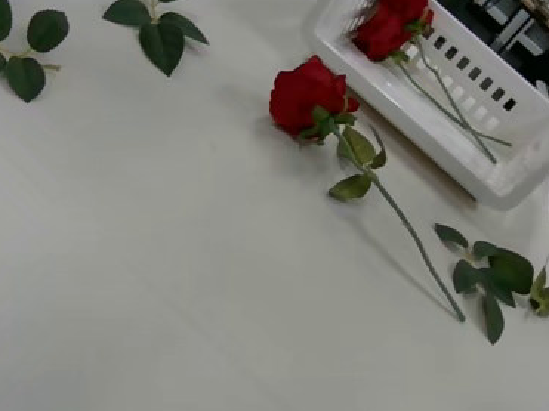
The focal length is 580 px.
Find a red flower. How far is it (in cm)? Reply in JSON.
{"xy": [293, 99], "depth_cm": 59.5}
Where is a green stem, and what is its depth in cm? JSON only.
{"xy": [404, 70], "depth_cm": 91.6}
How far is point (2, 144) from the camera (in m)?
0.40
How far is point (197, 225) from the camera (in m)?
0.46
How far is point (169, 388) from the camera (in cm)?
35.0
